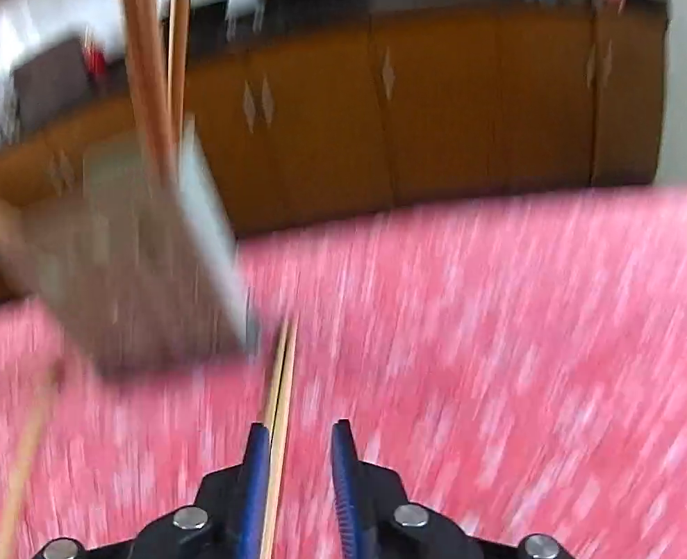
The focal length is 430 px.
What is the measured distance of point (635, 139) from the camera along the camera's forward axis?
4.394 feet

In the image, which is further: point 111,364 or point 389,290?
point 389,290

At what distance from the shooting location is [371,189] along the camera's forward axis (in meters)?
1.458

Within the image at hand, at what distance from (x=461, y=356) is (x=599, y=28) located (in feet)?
4.859

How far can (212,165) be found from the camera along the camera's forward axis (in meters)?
1.349

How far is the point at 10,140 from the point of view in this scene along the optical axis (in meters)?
1.204

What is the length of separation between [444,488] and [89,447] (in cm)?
22.7

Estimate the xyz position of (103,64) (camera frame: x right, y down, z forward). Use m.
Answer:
(-0.997, -0.973, 1.486)

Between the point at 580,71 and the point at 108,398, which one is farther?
the point at 580,71

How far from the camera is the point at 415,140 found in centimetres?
135.7

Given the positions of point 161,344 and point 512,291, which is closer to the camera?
point 161,344

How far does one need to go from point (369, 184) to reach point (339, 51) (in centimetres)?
47.1

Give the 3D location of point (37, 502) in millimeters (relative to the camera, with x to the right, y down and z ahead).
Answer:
(-201, 144, 202)

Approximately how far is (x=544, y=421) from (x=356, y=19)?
1.234 meters

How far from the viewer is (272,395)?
0.253m

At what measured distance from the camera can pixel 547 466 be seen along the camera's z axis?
0.187 meters

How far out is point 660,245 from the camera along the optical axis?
31.4 cm

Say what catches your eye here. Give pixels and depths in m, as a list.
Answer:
- loose chopstick (23, 474): 0.220 m
- holder (142, 286): 0.226 m
